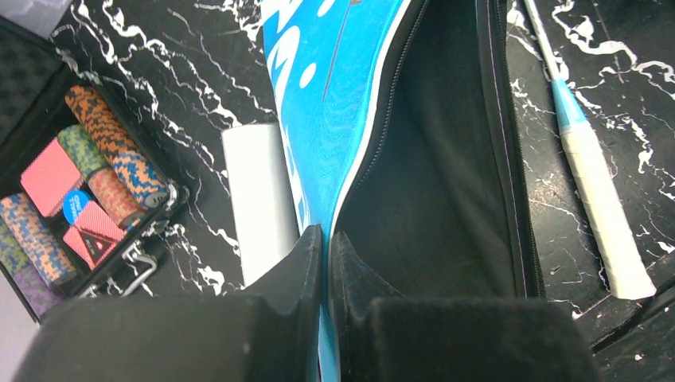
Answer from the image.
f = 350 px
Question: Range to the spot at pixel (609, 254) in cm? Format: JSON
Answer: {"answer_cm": 30.7}

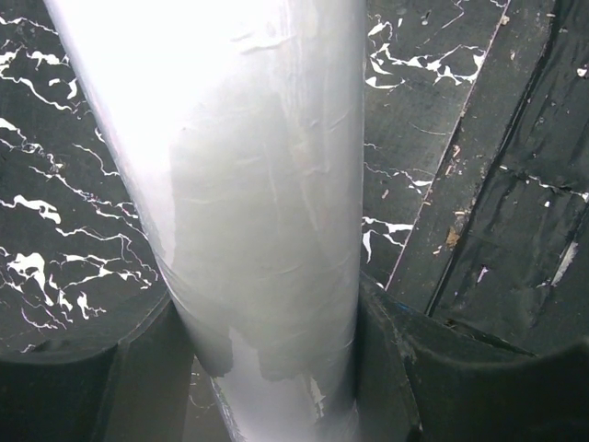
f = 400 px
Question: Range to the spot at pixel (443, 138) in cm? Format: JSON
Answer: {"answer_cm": 28.6}

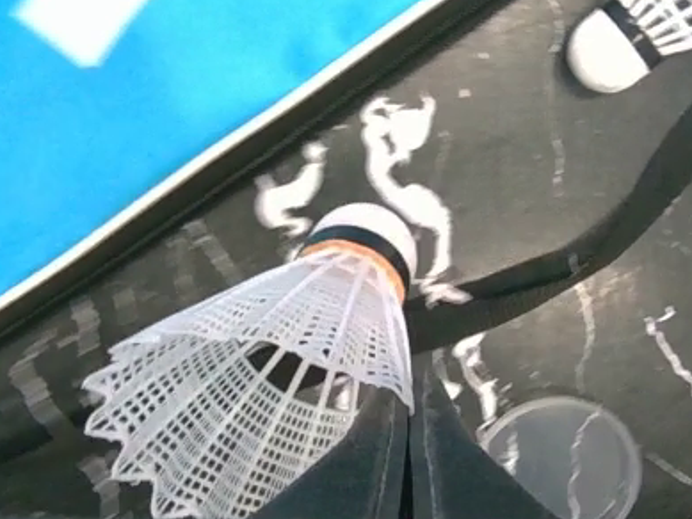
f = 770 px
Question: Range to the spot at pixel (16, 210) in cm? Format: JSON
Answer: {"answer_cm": 26.0}

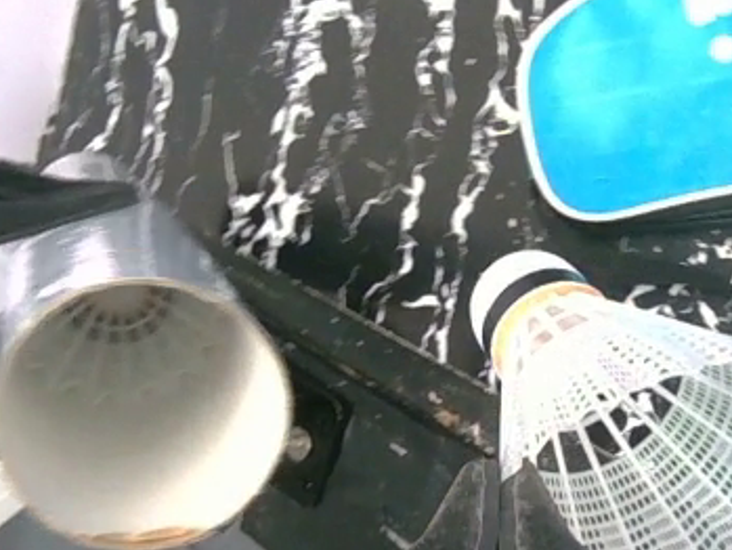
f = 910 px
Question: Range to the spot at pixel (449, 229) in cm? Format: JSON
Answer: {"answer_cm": 46.9}

